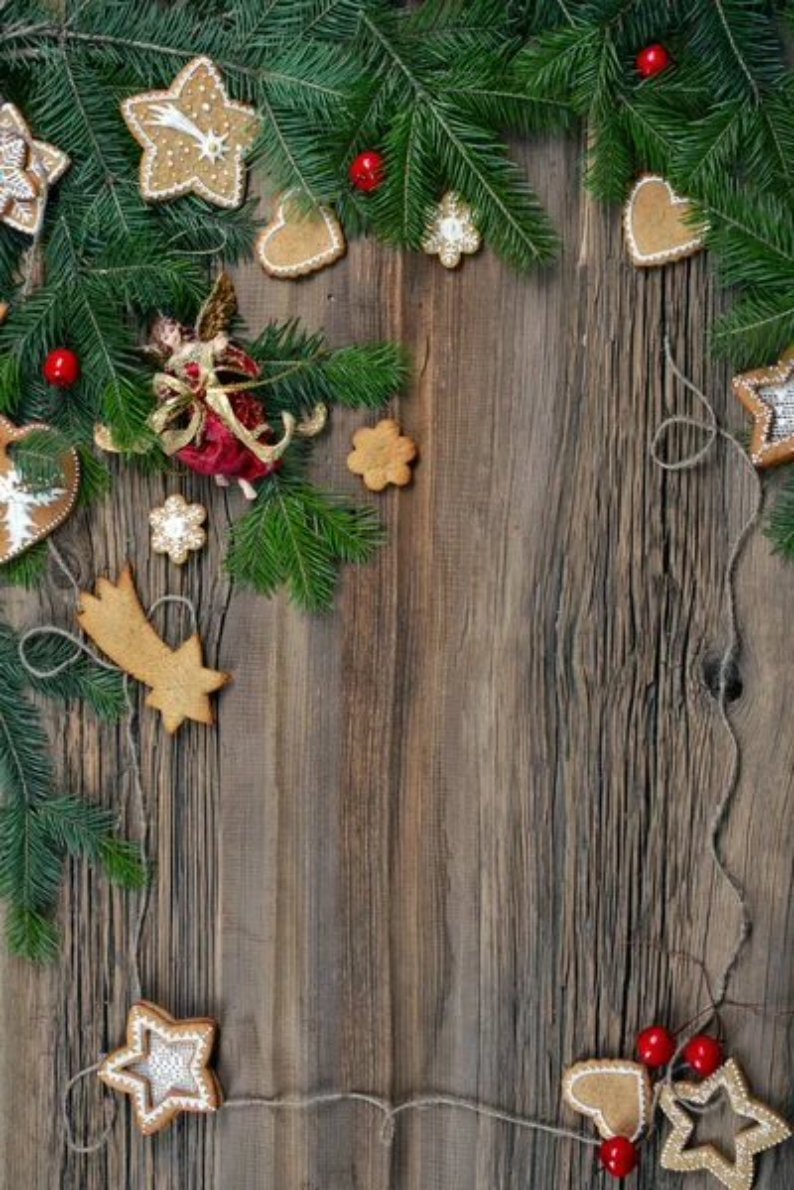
width of the heart-shaped gingerbread cookie at column 660, row 225	44 mm
larger_object the comet-shaped cookie at column 149, row 653 vs the flower-shaped cookie at column 451, row 231	the comet-shaped cookie
max dimension of the gold ribbon bow	85 mm
the comet-shaped cookie at column 149, row 653 - width	43 mm
the flower-shaped cookie at column 451, row 231 measured width	27 mm
depth of the comet-shaped cookie at column 149, row 653	992 mm
